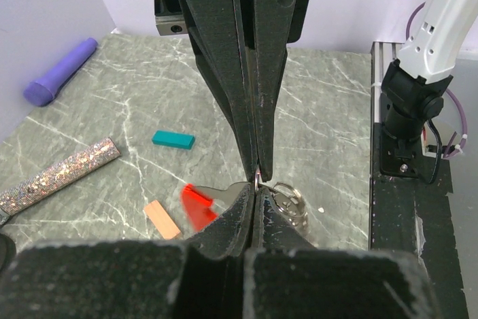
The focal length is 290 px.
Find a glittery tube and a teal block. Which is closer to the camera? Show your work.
Glittery tube: at (63, 173), depth ≈ 48.5 cm
Teal block: at (177, 140), depth ≈ 54.2 cm
Depths: 48.5 < 54.2
Closer to the camera: glittery tube
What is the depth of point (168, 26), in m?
0.151
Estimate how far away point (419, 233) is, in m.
0.423
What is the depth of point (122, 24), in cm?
82.0
